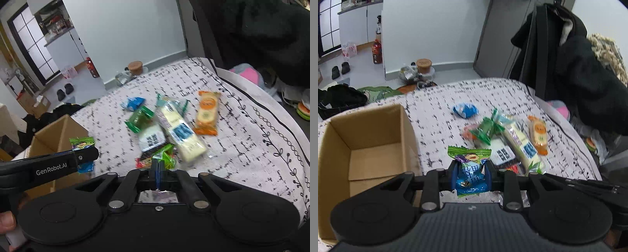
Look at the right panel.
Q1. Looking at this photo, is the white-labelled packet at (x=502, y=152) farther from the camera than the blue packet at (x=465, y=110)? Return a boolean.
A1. false

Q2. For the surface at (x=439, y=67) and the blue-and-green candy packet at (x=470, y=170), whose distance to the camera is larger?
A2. the surface at (x=439, y=67)

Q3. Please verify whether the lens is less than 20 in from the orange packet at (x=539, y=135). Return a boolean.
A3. true

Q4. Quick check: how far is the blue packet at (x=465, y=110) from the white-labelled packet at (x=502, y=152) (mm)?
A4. approximately 130 mm

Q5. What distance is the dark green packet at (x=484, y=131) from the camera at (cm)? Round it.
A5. approximately 27 cm

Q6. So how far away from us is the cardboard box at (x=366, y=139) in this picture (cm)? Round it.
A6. approximately 23 cm

